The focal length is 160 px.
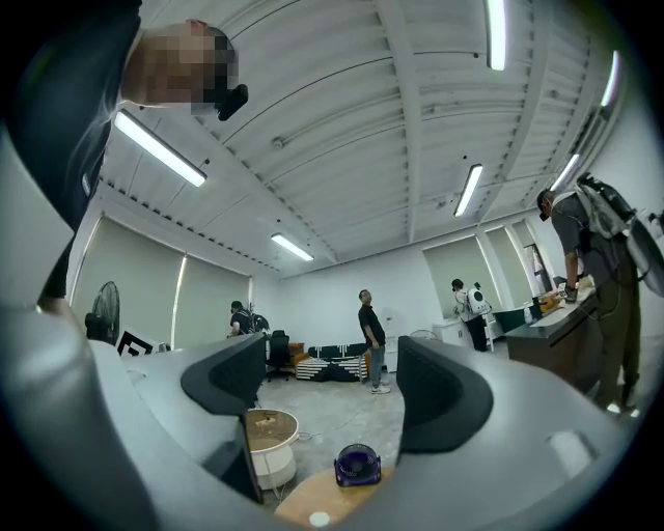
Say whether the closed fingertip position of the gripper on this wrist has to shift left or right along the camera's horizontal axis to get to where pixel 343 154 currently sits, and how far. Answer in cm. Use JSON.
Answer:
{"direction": "right", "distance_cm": 17.1}

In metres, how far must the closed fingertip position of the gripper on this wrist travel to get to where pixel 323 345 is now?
4.013

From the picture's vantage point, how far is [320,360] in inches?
122.78

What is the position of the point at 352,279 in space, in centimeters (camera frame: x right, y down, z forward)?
(56.2, 47.5, 388.6)

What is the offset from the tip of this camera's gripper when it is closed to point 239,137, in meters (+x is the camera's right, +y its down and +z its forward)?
(-0.920, -1.316, 1.127)

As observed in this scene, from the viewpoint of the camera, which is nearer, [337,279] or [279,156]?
[279,156]

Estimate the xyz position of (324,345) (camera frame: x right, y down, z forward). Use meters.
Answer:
(-0.133, 2.080, 3.551)

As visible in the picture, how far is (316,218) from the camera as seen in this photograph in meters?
2.653

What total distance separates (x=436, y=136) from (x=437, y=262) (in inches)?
107.63

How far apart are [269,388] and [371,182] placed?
3926 millimetres

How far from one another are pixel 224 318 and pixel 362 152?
3929 mm

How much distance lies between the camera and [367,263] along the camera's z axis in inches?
152.62

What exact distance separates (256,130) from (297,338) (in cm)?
428.3

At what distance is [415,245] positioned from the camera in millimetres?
3565

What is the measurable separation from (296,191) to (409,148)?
5.039 ft

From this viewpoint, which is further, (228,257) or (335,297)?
(335,297)

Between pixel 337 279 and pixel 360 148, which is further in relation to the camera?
pixel 337 279

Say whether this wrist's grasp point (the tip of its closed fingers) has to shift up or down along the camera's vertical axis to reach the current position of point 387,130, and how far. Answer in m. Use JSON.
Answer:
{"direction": "up", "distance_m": 1.451}

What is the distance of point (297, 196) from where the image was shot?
2142mm

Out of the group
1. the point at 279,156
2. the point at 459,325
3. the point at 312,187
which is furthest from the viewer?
the point at 459,325

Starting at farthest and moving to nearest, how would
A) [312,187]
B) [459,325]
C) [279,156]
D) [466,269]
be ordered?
[466,269], [459,325], [312,187], [279,156]

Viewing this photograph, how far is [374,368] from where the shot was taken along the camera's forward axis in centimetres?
201.0

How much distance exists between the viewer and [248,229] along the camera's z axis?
268.3 centimetres

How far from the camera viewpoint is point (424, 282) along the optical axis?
320.0 cm

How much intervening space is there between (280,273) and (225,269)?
67.45 inches

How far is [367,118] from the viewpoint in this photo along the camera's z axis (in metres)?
1.235

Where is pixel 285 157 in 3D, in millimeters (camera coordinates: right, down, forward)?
(-496, -1171, 1561)
